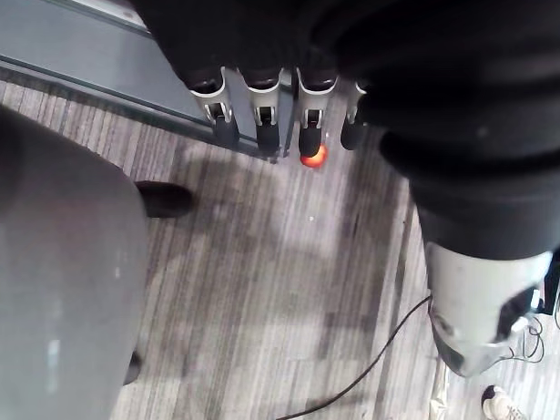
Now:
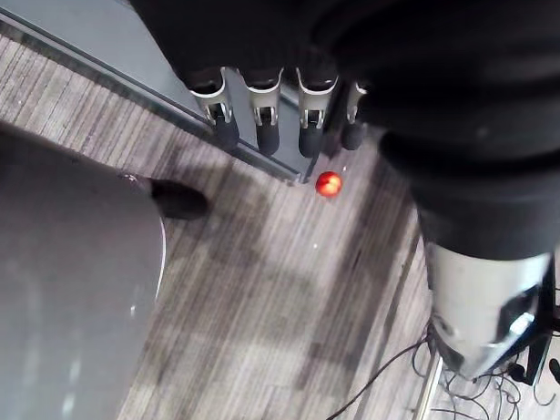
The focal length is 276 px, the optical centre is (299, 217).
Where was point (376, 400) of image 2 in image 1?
[399, 354]
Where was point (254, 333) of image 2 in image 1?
[267, 315]
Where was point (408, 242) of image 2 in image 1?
[405, 198]
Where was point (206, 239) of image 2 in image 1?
[199, 232]
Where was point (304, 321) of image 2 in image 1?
[314, 294]
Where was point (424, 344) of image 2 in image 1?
hidden
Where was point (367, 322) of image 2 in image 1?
[377, 284]
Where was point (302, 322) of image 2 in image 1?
[313, 296]
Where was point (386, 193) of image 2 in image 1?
[374, 153]
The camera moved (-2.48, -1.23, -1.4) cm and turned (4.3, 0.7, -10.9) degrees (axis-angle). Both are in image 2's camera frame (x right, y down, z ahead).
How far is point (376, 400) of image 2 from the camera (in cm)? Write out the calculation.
In image 1: (399, 354)
Lens distortion: small
Without the rotation = (399, 354) rotated by (-4.3, -0.7, 10.9) degrees = (369, 397)
Disparity in x = 369 − 376 = -7 px, too small to triangulate
Depth by eye ≈ 78.5 cm
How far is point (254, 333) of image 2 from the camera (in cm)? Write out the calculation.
In image 1: (267, 315)
Lens distortion: small
Without the rotation = (267, 315) rotated by (-4.3, -0.7, 10.9) degrees = (242, 331)
Disparity in x = 242 − 254 = -12 px
Pixels from centre = 242 − 299 = -57 px
Depth = (focal length × move right − pixels from centre × move ahead) / disparity = (276 × (-2.48) − (-57) × (-1.4)) / (-12) = (-684.48 − 79.8) / (-12) = -764.28 / (-12) = 63.7 cm
